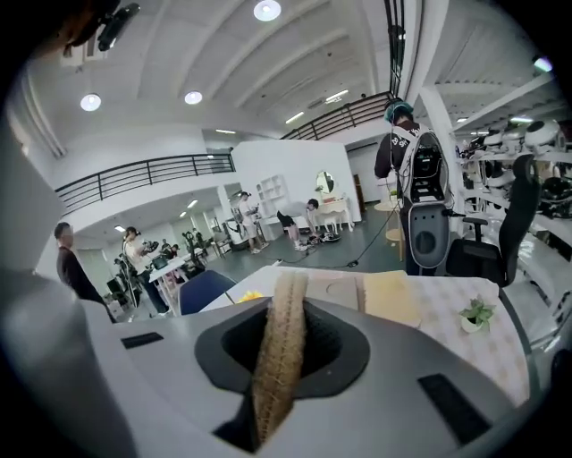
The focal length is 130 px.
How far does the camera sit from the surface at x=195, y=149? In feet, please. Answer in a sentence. From the lens, the surface at x=195, y=149 is about 12 feet away.
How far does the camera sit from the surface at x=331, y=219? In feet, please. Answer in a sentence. From the lens, the surface at x=331, y=219 is about 11 feet away.
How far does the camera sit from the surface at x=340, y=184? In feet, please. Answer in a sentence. From the lens, the surface at x=340, y=184 is about 10 feet away.
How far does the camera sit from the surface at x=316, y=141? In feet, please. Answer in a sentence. From the lens, the surface at x=316, y=141 is about 10 feet away.
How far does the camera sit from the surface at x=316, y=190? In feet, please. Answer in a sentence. From the lens, the surface at x=316, y=190 is about 11 feet away.
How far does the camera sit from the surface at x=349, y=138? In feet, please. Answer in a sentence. From the lens, the surface at x=349, y=138 is about 12 feet away.
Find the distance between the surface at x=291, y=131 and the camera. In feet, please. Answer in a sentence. From where the picture was taken, the surface at x=291, y=131 is about 15 feet away.
